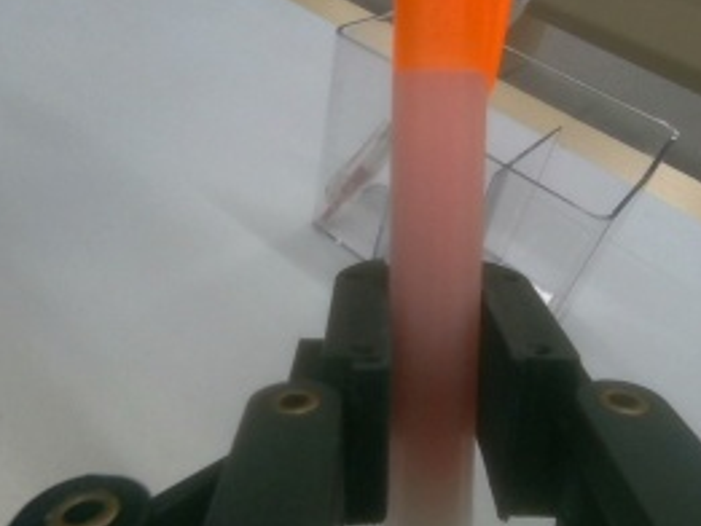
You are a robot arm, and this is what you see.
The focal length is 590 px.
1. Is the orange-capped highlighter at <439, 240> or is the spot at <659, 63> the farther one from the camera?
The spot at <659, 63>
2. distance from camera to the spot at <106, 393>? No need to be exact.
215 millimetres
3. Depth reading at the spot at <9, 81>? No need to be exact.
349 millimetres
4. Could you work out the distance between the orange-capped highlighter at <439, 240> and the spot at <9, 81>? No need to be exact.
355 millimetres
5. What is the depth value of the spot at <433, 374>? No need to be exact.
86 millimetres
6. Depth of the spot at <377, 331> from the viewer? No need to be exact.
81 millimetres
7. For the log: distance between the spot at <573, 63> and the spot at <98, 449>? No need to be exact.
2432 millimetres
